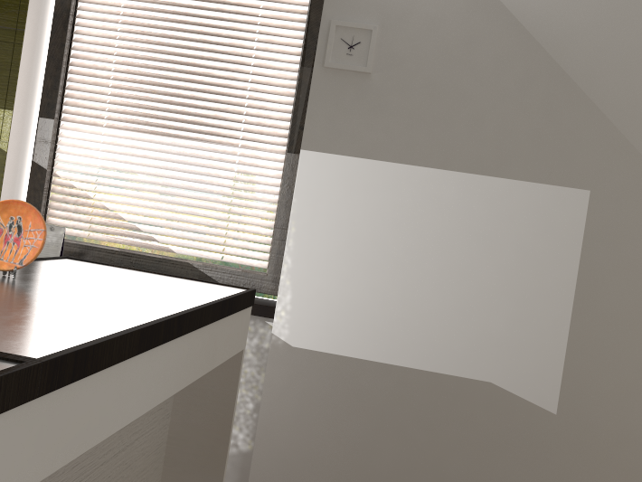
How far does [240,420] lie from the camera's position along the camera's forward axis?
3254 mm

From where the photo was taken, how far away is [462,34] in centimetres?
301

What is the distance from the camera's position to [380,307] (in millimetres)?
3063

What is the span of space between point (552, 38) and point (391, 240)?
0.96 metres

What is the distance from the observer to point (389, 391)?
3.06m

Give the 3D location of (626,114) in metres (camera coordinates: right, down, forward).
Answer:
(1.12, -0.46, 2.94)

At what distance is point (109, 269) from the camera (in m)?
2.52

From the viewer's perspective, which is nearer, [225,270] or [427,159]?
[427,159]

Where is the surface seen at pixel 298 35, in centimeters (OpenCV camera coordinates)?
(-9, -87, 341)

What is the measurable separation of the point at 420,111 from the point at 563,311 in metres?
0.92

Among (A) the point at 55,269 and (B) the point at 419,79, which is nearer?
(A) the point at 55,269

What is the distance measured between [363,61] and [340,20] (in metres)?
0.19

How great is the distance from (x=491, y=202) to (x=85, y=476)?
1759mm

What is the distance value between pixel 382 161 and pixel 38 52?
5.28 feet

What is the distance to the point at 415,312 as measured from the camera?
305 cm

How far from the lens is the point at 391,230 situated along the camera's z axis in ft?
10.0

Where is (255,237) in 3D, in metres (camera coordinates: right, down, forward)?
(-0.28, -0.02, 3.44)

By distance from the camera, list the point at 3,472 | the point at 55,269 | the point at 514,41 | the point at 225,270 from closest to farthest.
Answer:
the point at 3,472 → the point at 55,269 → the point at 514,41 → the point at 225,270

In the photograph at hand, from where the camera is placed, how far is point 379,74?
10.0ft

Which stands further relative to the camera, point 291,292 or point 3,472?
point 291,292

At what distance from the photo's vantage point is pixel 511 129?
299 cm

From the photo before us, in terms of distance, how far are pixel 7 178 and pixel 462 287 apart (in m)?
1.95

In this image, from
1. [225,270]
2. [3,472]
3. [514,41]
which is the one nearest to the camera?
[3,472]
